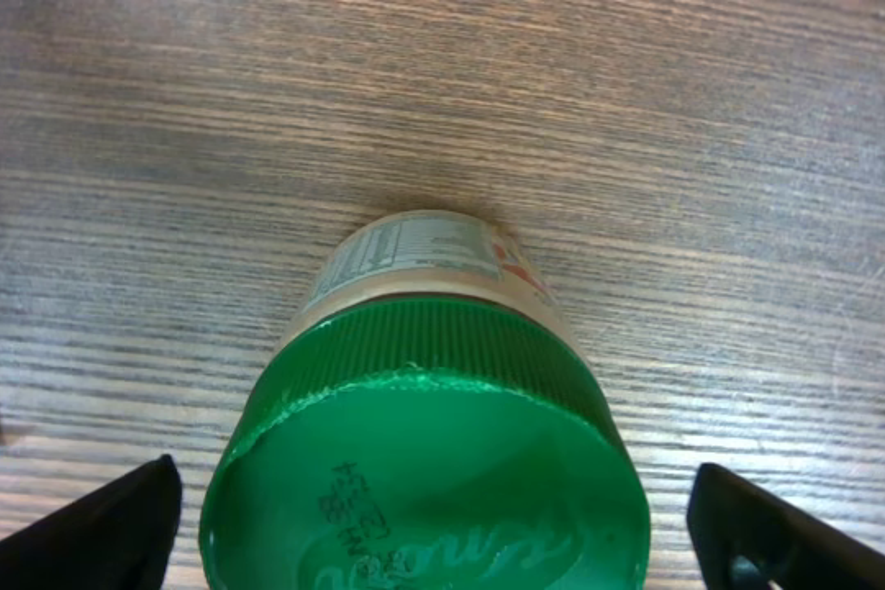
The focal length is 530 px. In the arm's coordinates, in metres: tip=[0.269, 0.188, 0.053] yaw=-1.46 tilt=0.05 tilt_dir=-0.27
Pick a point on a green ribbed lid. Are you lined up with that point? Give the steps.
Green ribbed lid: pixel (426, 469)
Spot straight below the gripper: (432, 489)
Offset right in the image ≈ -0.002 m
Offset up in the image ≈ 0.021 m
Image right, in the arm's axes = (cos(yaw), sin(yaw)) = (cos(-1.46), sin(-1.46)) = (0.111, -0.994)
Image up, in the arm's axes = (-sin(yaw), cos(yaw)) = (0.994, 0.111)
Move = offset right × image right + offset up × image up = -0.002 × (0.111, -0.994) + 0.021 × (0.994, 0.111) = (0.021, 0.004) m
New position = tip + move = (0.269, 0.188) + (0.021, 0.004) = (0.290, 0.192) m
Distance to move = √(0.021² + 0.004²) = 0.021 m
Lined up (within 0.02 m)? 0.021 ≥ 0.02, so no
